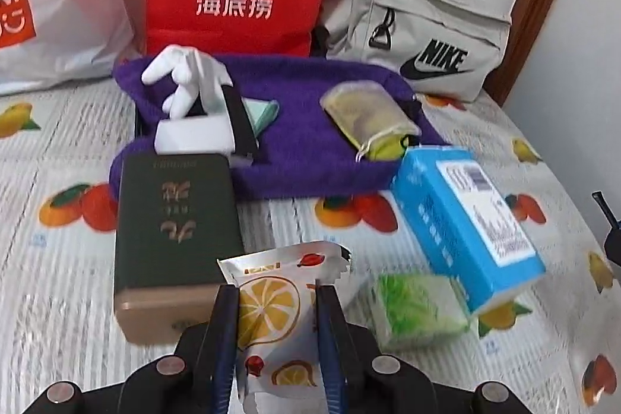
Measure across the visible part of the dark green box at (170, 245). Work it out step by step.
Physical size ≈ 7.7 cm
Edge pixels: (115, 243), (244, 250)
Apparent size = √((244 − 115)² + (250 − 243)²) = 129 px
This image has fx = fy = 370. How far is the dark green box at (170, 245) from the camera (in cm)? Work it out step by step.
Distance = focal length × physical size / apparent size = 370 × 7.7 / 129 = 22.1 cm
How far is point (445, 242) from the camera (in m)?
0.286
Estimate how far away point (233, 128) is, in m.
0.326
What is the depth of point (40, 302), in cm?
22.0
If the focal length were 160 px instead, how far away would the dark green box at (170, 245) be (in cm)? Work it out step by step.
Distance = focal length × physical size / apparent size = 160 × 7.7 / 129 = 9.6 cm
